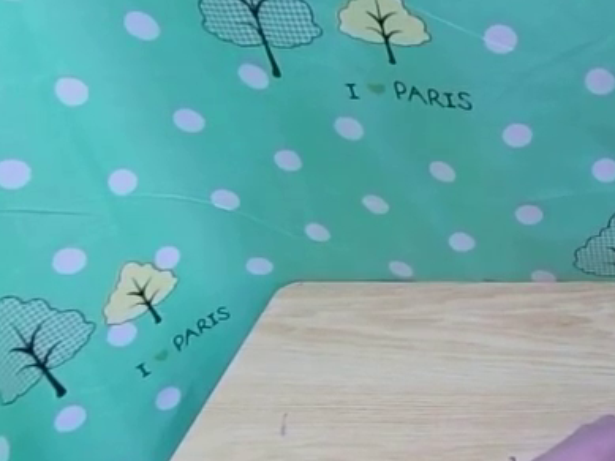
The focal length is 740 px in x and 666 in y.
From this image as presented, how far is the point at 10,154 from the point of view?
69.8cm

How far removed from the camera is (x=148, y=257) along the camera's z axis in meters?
0.808

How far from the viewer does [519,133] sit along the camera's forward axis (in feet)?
2.072

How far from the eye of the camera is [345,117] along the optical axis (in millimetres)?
687

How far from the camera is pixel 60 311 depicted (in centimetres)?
76.0

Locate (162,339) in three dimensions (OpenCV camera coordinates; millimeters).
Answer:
(-138, 122, 840)

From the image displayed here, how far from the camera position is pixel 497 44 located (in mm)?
578

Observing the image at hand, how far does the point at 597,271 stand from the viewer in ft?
2.351

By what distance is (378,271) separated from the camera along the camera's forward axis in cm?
82.6

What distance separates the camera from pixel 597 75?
578mm

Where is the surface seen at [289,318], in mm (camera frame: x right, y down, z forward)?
(-15, 102, 822)
